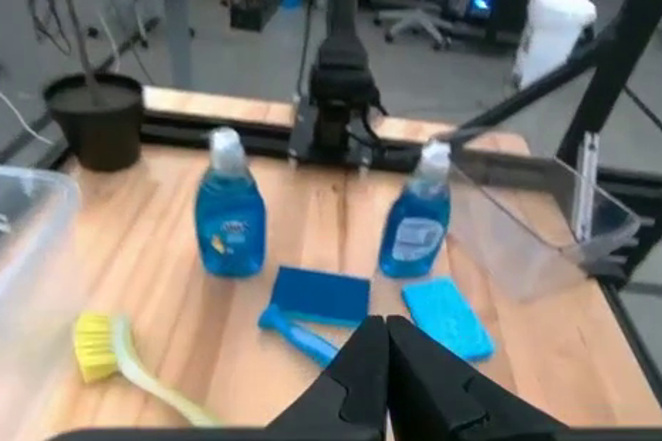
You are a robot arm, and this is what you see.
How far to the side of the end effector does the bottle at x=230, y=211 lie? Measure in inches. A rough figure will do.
5 in left
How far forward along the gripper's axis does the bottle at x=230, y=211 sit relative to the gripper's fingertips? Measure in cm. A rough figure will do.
35 cm
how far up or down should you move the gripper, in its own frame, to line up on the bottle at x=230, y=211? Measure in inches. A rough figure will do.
2 in down
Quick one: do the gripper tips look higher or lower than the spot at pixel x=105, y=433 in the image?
higher
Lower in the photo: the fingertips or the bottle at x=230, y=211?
the fingertips
